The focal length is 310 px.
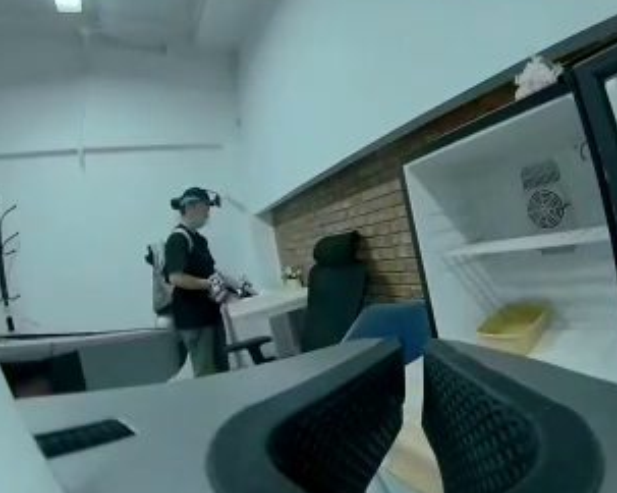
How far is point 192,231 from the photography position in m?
2.299

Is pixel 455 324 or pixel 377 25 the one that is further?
pixel 377 25

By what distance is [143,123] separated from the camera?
2.883 meters

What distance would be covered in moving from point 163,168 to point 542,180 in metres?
3.130

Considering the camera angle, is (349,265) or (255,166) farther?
(255,166)

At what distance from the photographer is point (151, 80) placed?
2.913 metres

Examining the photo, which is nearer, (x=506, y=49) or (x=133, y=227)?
(x=506, y=49)

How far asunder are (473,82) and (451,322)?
2.227 ft

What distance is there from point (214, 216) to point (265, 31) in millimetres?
1747

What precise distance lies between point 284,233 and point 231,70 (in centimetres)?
194.8

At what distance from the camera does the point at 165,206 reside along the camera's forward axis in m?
2.934

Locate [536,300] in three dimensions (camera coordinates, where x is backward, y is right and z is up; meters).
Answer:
(-0.593, 0.516, -0.150)

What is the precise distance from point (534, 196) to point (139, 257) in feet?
9.893

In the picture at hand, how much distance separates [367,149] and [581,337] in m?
1.104

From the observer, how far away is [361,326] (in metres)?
1.214

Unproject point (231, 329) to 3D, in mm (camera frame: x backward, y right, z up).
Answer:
(-2193, -531, -556)

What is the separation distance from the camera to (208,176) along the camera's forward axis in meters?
3.099

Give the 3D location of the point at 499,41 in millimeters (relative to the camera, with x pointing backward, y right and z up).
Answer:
(-602, 490, 556)

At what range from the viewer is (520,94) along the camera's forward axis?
0.428 meters

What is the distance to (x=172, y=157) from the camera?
297.9 centimetres

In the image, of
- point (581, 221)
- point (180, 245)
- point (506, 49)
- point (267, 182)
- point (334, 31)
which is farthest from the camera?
point (267, 182)

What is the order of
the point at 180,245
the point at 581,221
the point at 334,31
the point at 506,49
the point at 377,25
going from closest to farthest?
the point at 581,221
the point at 506,49
the point at 377,25
the point at 334,31
the point at 180,245

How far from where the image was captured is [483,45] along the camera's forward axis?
2.140 feet
